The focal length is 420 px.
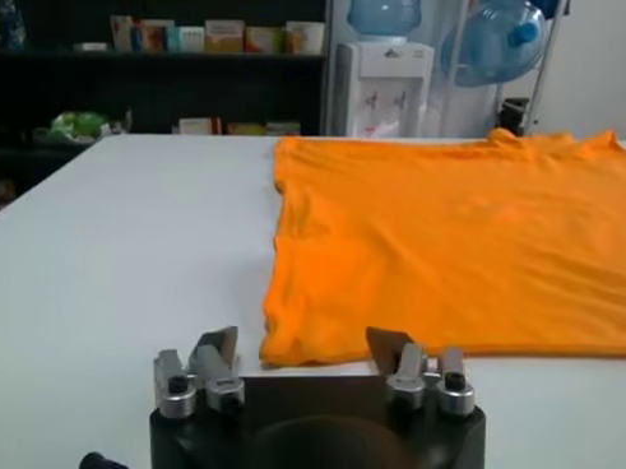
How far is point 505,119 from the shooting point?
1.86 metres

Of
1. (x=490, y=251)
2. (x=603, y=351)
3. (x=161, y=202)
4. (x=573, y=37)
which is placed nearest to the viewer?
(x=603, y=351)

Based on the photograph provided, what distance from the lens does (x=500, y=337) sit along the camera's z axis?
0.26 metres

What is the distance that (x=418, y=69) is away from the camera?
148.8cm

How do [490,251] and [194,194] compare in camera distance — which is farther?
[194,194]

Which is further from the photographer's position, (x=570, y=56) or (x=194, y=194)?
(x=570, y=56)

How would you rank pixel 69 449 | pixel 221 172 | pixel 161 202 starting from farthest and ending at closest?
pixel 221 172, pixel 161 202, pixel 69 449

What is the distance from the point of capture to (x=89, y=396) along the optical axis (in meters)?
0.20

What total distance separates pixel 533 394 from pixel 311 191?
282mm

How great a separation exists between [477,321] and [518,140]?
455 mm

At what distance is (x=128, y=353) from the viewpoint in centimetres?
22.9

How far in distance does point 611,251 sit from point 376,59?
1.25 meters

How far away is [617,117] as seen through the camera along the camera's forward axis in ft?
6.71

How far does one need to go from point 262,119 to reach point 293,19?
1.344ft

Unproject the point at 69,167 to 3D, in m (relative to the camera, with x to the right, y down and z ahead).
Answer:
(-0.303, -0.083, 0.500)

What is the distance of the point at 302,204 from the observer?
1.347 feet

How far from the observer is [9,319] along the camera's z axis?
24.7 cm

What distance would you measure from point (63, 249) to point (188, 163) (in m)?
0.23

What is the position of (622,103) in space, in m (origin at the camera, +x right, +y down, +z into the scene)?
(1.397, -0.590, 2.016)

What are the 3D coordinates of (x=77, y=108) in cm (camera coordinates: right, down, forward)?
(-102.2, -54.4, 174.6)

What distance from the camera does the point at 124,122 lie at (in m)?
1.75

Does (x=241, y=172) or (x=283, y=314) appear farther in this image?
(x=241, y=172)

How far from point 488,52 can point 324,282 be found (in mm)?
1485
